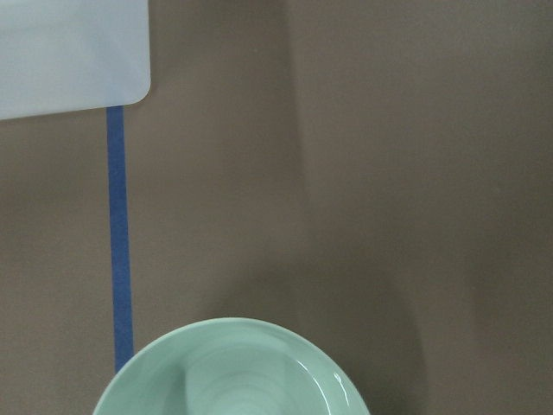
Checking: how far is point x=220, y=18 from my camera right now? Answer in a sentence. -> Point x=220, y=18 sits about 23.7 cm away.
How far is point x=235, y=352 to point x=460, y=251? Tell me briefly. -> roughly 12.5 cm
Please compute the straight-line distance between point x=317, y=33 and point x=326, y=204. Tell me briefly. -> Close to 10.1 cm.
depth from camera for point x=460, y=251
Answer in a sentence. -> I'd estimate 20.6 cm.
